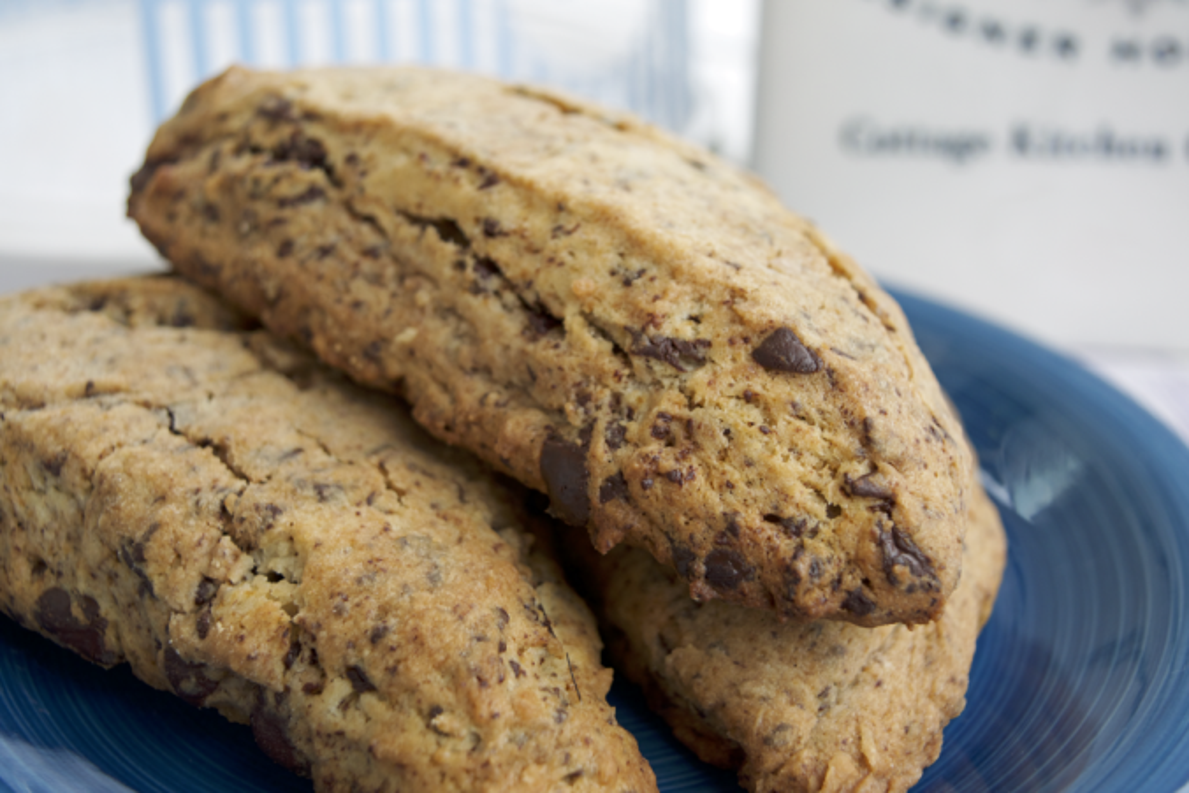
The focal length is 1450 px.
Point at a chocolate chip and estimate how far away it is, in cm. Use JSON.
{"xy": [565, 480], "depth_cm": 15.4}
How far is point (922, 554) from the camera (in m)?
0.144
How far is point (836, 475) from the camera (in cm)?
14.6
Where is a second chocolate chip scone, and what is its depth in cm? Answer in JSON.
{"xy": [586, 322], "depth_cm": 15.7}
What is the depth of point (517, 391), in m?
0.161
